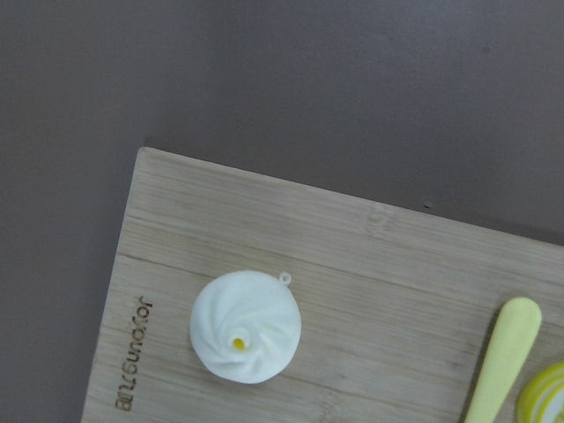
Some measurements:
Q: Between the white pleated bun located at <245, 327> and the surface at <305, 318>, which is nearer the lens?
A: The white pleated bun located at <245, 327>
